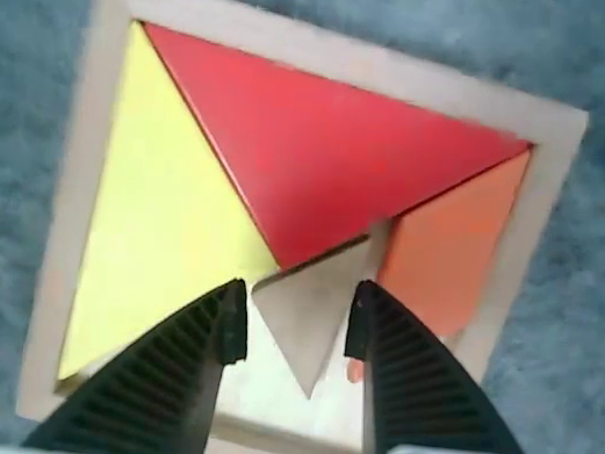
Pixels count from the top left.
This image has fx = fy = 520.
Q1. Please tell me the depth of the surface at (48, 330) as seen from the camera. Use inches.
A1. 5.6 inches

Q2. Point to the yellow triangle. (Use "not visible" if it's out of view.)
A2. (159, 203)

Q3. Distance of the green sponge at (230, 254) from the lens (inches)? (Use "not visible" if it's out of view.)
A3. not visible

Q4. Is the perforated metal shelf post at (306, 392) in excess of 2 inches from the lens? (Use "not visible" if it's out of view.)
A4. not visible

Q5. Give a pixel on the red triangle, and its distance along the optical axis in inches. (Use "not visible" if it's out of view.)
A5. (322, 157), 5.2 inches

